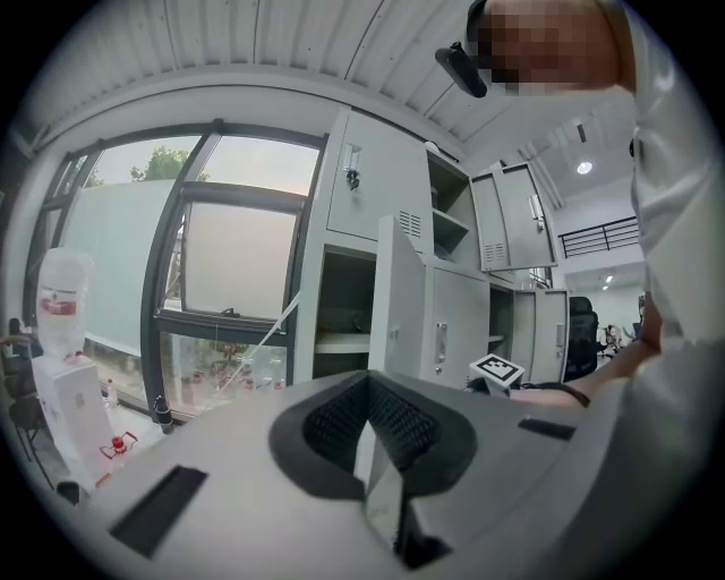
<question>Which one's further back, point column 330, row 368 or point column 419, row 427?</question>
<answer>point column 330, row 368</answer>
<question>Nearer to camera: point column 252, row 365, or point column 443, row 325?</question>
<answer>point column 443, row 325</answer>
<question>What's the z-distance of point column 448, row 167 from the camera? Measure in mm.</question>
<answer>547</answer>
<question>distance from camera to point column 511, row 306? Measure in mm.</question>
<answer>634</answer>
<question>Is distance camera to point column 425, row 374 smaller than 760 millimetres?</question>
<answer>Yes.</answer>
